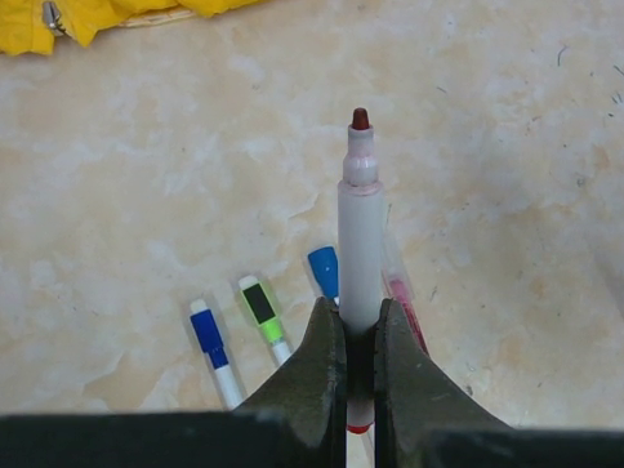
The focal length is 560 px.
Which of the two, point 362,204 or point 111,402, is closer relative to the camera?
point 362,204

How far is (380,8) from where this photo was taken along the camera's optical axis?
40.1cm

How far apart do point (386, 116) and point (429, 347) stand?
15.6cm

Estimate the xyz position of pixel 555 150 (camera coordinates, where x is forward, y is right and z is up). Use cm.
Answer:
(38.5, 17.4, 6.0)

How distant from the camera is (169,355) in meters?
0.324

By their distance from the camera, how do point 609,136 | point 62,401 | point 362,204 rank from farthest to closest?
1. point 609,136
2. point 62,401
3. point 362,204

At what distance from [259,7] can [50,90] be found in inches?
5.72

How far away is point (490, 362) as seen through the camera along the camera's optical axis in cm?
34.0

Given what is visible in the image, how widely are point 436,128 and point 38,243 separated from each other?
259 millimetres

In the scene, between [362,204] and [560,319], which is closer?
[362,204]

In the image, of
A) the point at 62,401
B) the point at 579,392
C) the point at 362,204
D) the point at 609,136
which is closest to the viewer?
the point at 362,204

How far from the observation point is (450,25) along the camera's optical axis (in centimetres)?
40.3

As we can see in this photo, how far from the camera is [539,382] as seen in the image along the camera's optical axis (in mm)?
340

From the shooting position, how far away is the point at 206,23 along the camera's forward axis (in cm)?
38.2

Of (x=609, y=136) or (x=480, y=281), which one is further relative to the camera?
(x=609, y=136)

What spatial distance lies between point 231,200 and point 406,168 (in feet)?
0.382

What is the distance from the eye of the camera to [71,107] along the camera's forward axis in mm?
358

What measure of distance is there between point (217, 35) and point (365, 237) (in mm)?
310

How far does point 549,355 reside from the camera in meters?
0.345

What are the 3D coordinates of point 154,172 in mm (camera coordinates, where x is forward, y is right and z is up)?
(352, -96, 38)

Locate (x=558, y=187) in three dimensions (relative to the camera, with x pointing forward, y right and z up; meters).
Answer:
(0.377, 0.174, 0.033)

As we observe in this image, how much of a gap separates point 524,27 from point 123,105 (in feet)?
0.957

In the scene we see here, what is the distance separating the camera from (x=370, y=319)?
0.123 meters
